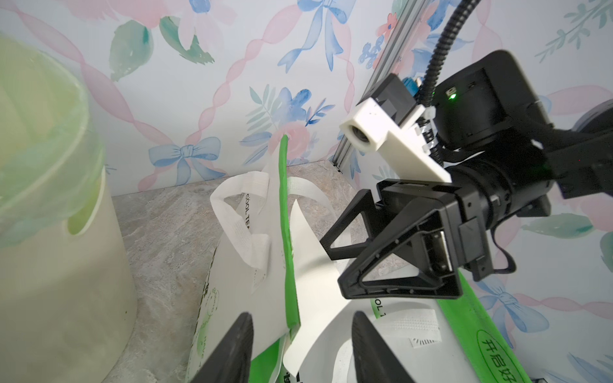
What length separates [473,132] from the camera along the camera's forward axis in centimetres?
17.8

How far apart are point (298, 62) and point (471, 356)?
0.522 m

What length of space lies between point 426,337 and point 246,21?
49.1 cm

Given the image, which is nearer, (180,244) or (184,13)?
(184,13)

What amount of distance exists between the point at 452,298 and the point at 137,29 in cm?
47.5

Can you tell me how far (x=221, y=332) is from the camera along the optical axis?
211 mm

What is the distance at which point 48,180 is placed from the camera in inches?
4.37

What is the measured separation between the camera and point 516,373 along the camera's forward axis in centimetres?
16.8

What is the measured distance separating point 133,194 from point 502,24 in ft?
2.614

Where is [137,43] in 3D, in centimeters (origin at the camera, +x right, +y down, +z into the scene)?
(-25.0, -20.6, 32.4)

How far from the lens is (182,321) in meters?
0.333

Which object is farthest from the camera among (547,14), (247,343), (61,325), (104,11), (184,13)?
(547,14)

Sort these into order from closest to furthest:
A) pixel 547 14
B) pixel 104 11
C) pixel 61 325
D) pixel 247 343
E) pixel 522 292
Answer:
pixel 247 343 < pixel 61 325 < pixel 104 11 < pixel 547 14 < pixel 522 292

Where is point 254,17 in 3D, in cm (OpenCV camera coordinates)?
(-9.1, -28.3, 38.4)

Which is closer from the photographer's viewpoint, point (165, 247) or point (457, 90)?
point (457, 90)

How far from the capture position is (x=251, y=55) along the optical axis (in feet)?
1.387

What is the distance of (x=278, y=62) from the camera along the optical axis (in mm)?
461

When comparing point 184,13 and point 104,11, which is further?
point 184,13

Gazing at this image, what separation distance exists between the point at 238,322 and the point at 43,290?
0.134 metres

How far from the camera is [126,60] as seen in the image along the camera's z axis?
0.329 m

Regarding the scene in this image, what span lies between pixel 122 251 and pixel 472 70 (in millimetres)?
353

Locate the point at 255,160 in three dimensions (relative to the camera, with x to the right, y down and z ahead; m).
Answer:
(-0.142, -0.079, 0.604)

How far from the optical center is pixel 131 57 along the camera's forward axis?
0.330m
